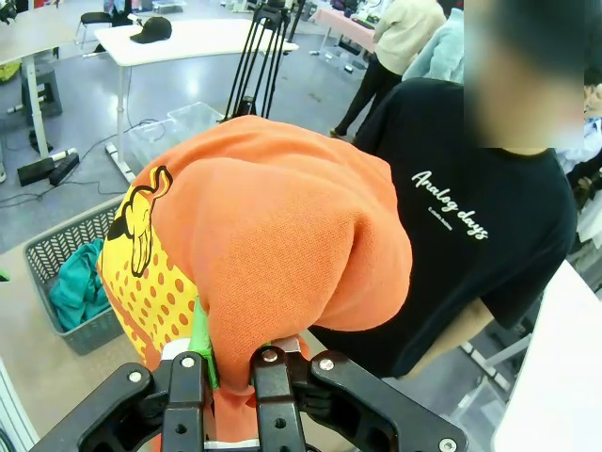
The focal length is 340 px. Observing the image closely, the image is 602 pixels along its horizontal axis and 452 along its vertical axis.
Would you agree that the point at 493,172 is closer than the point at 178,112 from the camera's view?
Yes

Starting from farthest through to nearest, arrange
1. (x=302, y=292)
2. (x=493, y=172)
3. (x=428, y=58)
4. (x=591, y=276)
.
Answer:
(x=591, y=276) > (x=428, y=58) > (x=493, y=172) > (x=302, y=292)

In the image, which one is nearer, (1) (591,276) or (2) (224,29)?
(2) (224,29)

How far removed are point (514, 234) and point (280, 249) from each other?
0.46 m

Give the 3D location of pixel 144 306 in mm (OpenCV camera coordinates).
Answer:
(-84, 39, 169)

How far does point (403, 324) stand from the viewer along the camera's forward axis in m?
0.61

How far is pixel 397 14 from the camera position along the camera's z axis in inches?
88.47

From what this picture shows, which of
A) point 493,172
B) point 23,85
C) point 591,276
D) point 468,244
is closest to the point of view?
point 493,172

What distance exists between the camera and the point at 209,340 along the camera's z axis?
110 millimetres

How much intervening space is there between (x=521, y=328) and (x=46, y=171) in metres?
3.33

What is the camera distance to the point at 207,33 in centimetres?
177.1

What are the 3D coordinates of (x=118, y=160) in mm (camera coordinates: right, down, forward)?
(-1206, -482, 2021)

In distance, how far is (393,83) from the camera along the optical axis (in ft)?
8.36

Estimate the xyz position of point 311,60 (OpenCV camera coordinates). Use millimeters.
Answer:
(156, -2310, 4204)

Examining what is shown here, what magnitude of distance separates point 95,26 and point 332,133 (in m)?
3.43

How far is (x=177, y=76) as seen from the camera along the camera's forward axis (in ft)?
10.00

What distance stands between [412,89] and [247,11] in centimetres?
641.6

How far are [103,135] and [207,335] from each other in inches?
103.65

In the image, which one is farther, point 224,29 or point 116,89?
point 116,89

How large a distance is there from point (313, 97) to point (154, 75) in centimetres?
166.6

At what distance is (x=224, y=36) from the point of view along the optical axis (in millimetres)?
1789

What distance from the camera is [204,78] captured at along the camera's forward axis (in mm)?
3146

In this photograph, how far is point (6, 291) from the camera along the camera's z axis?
550mm
